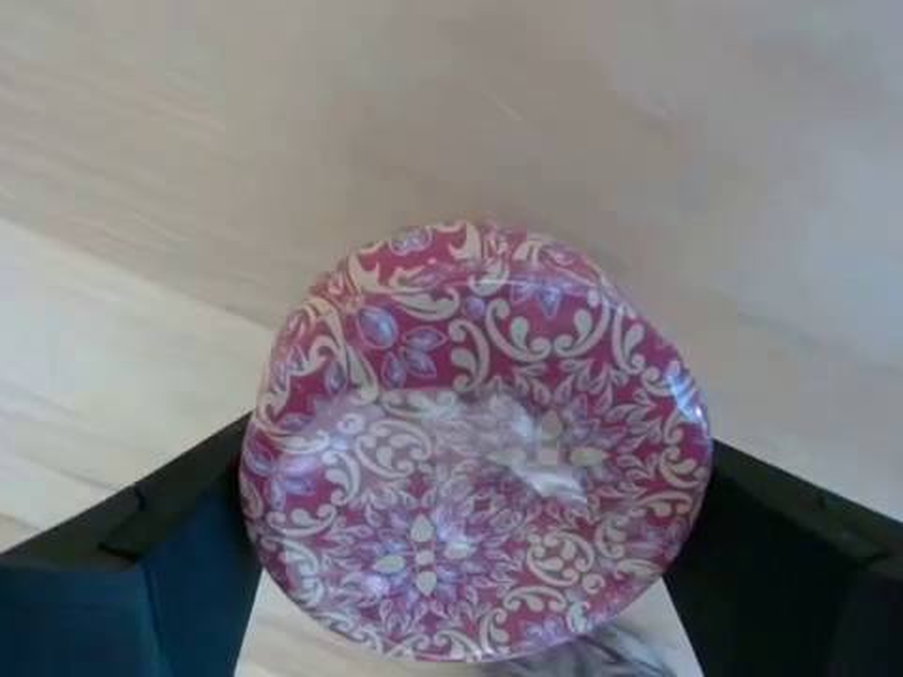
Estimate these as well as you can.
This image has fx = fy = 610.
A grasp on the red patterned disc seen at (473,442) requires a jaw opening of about 61 millimetres.
